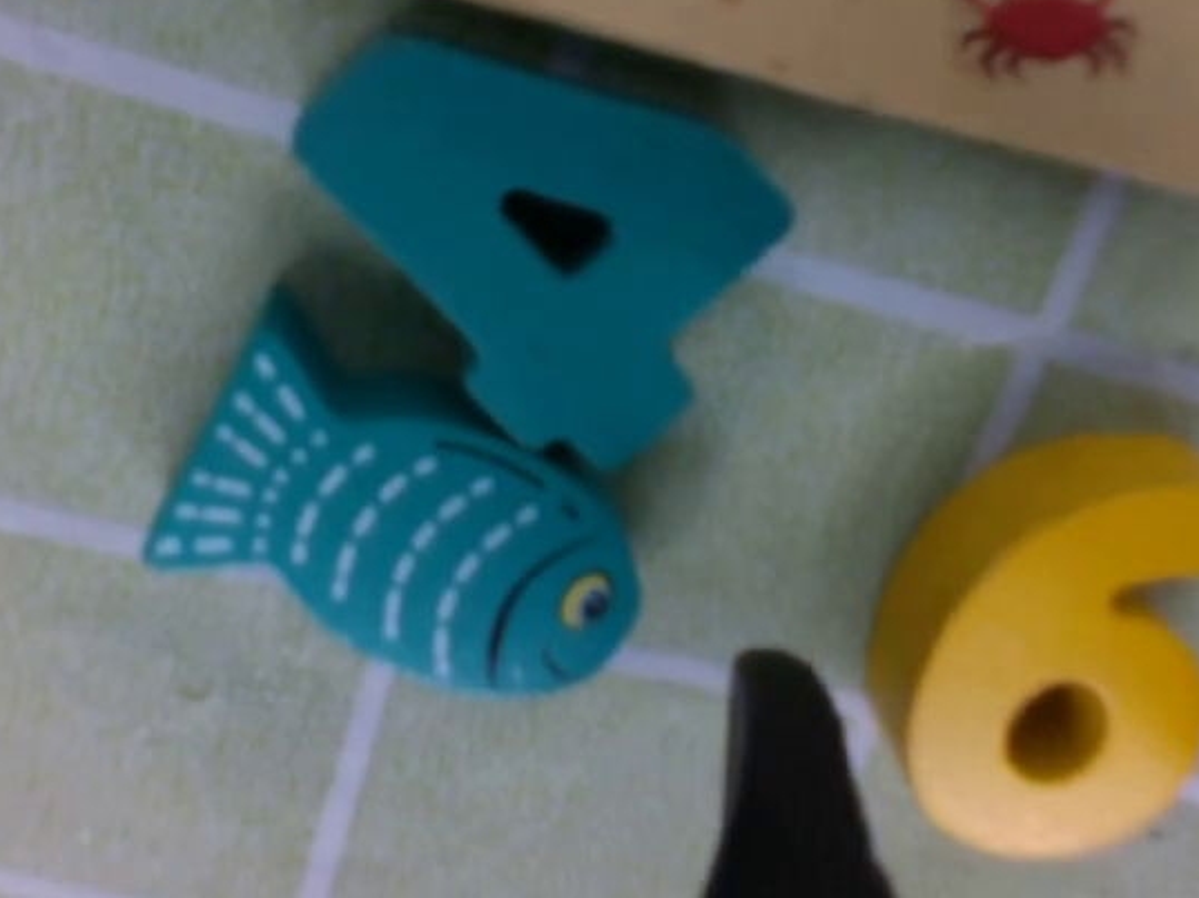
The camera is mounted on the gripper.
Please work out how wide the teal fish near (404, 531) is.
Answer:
2.7 centimeters
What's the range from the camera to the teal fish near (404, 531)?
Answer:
13.2 centimeters
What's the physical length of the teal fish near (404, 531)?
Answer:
4.8 centimeters
